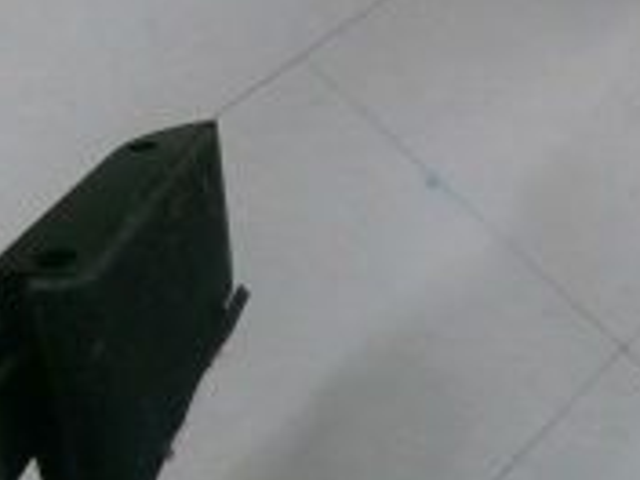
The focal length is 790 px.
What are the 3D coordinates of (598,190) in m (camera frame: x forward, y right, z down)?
(0.153, 0.056, -0.010)

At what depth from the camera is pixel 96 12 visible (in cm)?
18.3

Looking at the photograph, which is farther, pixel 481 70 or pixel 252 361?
pixel 481 70

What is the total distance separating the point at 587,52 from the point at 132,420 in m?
0.130

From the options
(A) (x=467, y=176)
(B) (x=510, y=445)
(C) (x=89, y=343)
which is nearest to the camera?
(C) (x=89, y=343)

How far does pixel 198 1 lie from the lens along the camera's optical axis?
182mm

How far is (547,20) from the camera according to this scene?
0.174m

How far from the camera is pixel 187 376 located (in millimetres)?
98

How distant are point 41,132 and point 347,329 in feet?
0.248

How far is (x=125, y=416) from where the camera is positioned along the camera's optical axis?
8.3 centimetres

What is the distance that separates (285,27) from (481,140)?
5.1cm

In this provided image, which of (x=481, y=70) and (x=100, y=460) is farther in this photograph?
(x=481, y=70)

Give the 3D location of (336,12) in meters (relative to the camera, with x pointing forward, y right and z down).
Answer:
(0.179, 0.004, -0.051)

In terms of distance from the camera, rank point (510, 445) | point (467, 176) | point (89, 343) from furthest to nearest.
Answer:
point (467, 176) > point (510, 445) > point (89, 343)

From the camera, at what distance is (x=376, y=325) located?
14.3 cm

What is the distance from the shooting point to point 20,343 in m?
0.081

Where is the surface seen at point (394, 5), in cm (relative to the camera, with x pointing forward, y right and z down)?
(17.8, 1.7, -5.3)

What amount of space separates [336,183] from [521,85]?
0.046m

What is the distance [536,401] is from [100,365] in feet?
0.269

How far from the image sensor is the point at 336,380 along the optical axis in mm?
139

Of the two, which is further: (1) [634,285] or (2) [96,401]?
(1) [634,285]

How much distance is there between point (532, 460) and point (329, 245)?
5.4cm

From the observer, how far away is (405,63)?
17.1 centimetres
